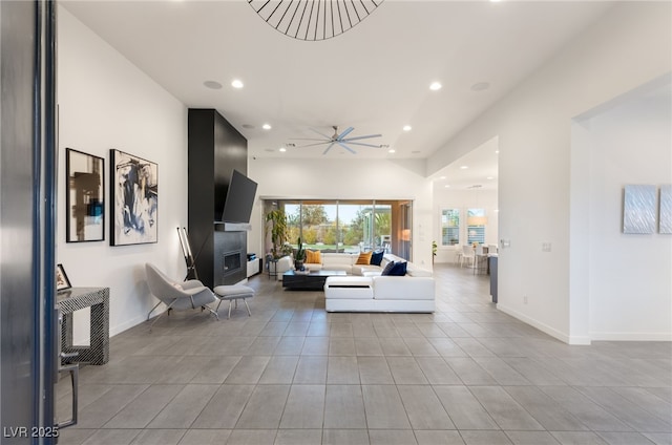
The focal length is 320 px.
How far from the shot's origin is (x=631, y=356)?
3484mm

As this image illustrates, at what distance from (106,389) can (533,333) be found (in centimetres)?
480

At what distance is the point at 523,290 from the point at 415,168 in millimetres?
5910

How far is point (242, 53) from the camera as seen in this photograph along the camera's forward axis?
3963 mm

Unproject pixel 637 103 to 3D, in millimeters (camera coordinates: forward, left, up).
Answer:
(3914, -3695, 1459)

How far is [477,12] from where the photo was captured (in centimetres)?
317

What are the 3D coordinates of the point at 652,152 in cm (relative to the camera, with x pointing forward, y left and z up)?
(395, -391, 86)

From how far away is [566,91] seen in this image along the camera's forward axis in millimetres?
3836

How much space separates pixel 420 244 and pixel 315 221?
3.38m

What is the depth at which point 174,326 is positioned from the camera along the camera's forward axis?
4.44 metres

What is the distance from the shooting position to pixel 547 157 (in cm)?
418

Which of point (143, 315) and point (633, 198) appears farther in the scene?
point (143, 315)

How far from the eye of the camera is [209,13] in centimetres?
324

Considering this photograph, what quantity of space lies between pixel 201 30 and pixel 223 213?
3.20m

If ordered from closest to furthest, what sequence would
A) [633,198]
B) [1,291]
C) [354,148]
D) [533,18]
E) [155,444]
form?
[1,291] → [155,444] → [533,18] → [633,198] → [354,148]

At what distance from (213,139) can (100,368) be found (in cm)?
411

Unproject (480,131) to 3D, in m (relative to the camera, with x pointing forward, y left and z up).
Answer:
(6.09, -2.75, 1.73)

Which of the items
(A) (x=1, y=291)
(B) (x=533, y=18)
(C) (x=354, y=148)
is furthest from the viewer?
(C) (x=354, y=148)

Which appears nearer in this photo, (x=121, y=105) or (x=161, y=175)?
(x=121, y=105)

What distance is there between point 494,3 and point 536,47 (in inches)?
45.0

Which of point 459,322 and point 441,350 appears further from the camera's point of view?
point 459,322

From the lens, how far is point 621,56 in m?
3.10

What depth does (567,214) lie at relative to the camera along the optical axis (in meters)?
3.82
